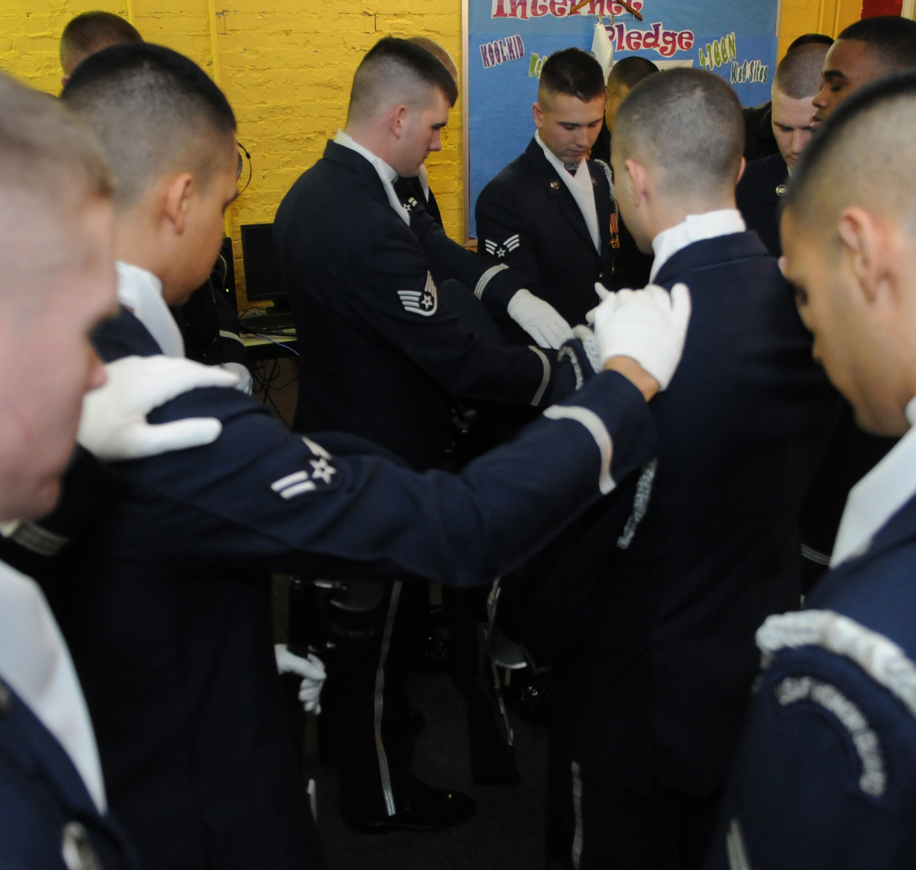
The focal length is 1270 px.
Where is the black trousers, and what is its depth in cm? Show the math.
Location: (373, 705)
Opposite edges: (356, 821), (389, 582)
Size in the image = √((389 - 356)² + (821 - 582)²) = 241 px
Real size ≈ 49.0 cm
Distance = focal length · real size / size in the image = 1270 · 49.0 / 241 = 258.2 cm
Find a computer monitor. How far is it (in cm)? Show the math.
Location: (262, 265)
Opposite edges: (252, 223), (275, 308)
Size in the image = √((275 - 252)² + (308 - 223)²) = 88 px
Real size ≈ 29.8 cm
Distance = focal length · real size / size in the image = 1270 · 29.8 / 88 = 430.1 cm
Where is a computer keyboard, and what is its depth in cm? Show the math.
Location: (266, 322)
Opposite edges: (238, 324), (291, 320)
Size in the image = √((291 - 238)² + (324 - 320)²) = 53 px
Real size ≈ 17.8 cm
Distance = focal length · real size / size in the image = 1270 · 17.8 / 53 = 426.5 cm
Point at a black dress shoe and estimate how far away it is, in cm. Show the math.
Location: (419, 811)
Opposite edges: (347, 823), (472, 801)
Size in the image = √((472 - 347)² + (823 - 801)²) = 127 px
Real size ≈ 26.6 cm
Distance = focal length · real size / size in the image = 1270 · 26.6 / 127 = 266.0 cm
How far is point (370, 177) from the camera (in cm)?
272.2
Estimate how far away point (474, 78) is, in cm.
474.0
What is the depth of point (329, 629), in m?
2.110
